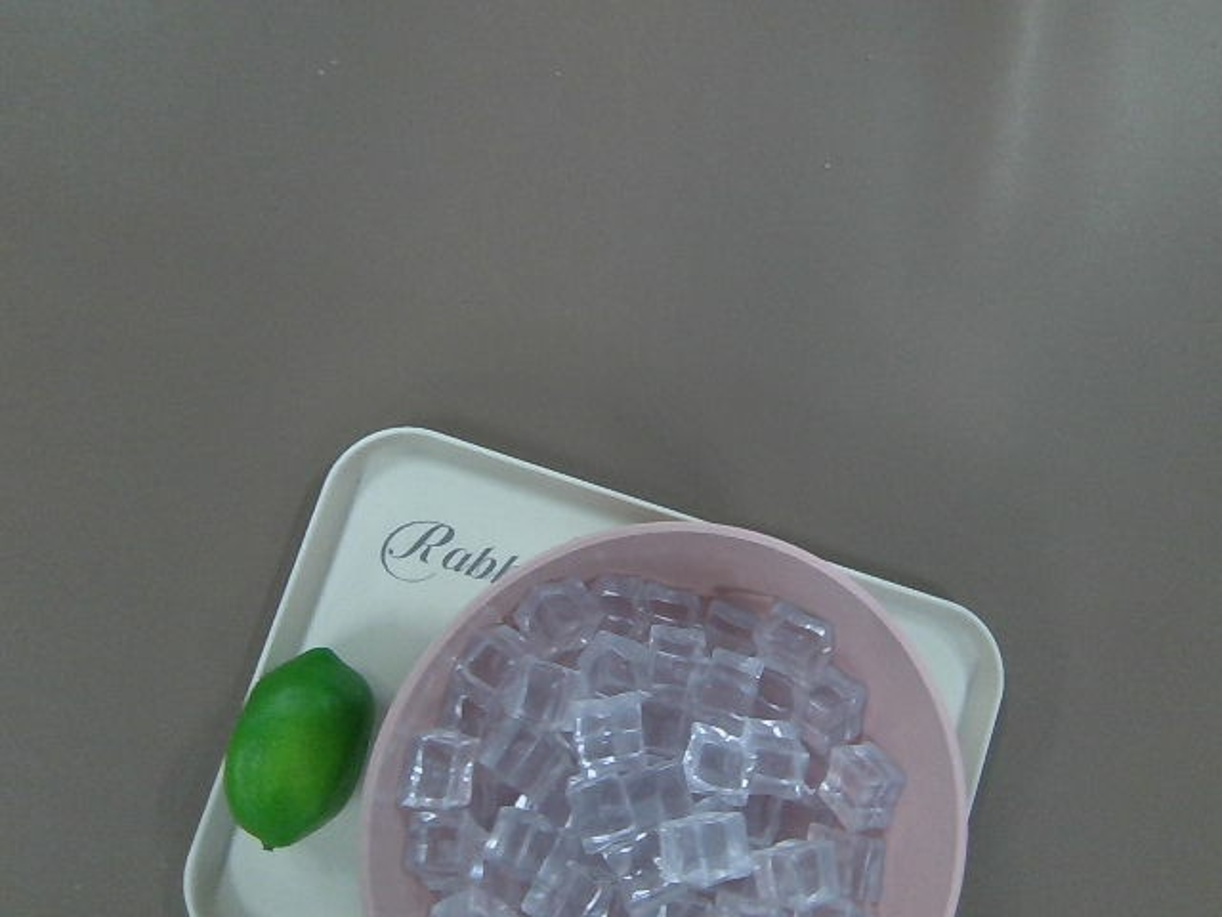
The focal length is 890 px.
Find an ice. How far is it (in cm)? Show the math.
Pixel: (440, 768)
Endpoints: (433, 807), (444, 730)
Span in the image = √((444 - 433)² + (807 - 730)²) = 78 px
True span ≈ 2.6 cm
Distance = focal length × true span / span in the image = 890 × 2.6 / 78 = 29.7 cm
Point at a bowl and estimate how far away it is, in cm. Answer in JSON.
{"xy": [694, 554], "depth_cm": 32.1}
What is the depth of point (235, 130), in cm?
37.8
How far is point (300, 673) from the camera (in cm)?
33.0
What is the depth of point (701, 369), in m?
0.397
